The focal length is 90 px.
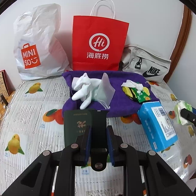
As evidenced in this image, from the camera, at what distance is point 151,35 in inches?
16.45

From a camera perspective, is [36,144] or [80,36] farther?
[80,36]

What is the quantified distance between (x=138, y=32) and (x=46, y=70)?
539 millimetres

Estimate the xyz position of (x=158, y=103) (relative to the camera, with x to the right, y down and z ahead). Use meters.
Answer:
(0.212, 0.014, 0.277)

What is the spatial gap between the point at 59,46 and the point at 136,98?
0.37 metres

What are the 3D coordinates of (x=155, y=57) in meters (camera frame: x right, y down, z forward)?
(0.322, -0.234, 0.412)

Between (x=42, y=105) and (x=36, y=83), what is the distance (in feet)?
0.46

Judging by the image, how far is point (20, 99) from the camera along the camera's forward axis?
0.901ft

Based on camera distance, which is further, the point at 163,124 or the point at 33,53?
the point at 33,53

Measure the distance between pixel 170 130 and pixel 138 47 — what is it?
0.39 meters

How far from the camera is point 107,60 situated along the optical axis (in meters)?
0.41

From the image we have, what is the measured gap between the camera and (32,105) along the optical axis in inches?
10.50

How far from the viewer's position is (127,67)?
18.27 inches

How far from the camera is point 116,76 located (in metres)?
0.42

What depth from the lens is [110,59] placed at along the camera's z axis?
1.323ft

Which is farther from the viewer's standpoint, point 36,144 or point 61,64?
point 61,64

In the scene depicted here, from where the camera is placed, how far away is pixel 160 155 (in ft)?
0.66
